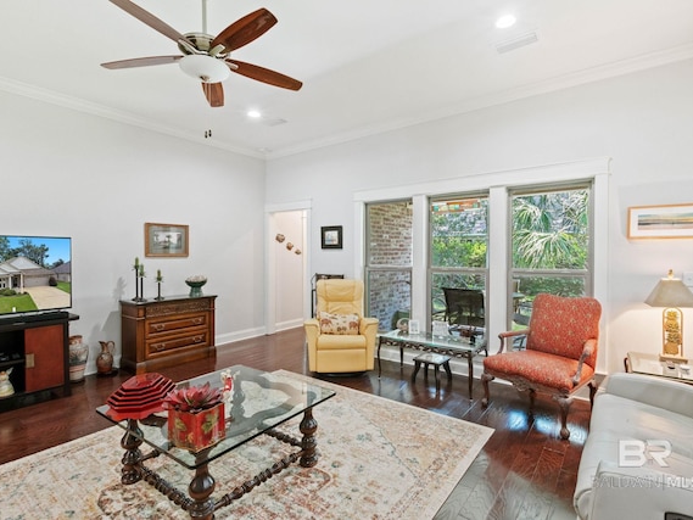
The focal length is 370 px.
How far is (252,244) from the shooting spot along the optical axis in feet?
19.8

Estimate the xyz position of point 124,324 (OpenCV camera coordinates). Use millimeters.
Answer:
(-2699, 786, 4485)

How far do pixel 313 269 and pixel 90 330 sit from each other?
2859 millimetres

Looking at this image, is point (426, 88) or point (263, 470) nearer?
point (263, 470)

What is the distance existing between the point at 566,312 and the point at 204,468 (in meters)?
3.10

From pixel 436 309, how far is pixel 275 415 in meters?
2.84

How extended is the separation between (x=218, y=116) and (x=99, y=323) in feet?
9.44

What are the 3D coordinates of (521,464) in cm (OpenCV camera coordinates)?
(114, 132, 235)

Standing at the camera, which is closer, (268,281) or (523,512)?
(523,512)

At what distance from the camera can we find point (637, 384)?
221 cm

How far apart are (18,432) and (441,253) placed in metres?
4.29

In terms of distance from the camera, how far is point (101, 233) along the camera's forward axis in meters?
4.37

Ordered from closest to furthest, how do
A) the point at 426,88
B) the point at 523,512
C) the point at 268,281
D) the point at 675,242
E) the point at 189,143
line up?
the point at 523,512 < the point at 675,242 < the point at 426,88 < the point at 189,143 < the point at 268,281

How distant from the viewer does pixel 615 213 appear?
3315mm

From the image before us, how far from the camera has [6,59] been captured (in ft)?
10.6

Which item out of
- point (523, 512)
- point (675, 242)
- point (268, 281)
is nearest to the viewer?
point (523, 512)

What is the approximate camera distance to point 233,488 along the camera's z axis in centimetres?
210

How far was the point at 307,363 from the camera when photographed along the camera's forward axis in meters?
4.60

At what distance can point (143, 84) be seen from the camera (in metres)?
3.71

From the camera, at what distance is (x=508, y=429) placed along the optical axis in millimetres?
2827

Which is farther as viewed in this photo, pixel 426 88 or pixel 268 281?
pixel 268 281

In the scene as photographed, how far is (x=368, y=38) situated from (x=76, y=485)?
141 inches

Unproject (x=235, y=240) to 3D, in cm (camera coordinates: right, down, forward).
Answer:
(-175, -31, 579)
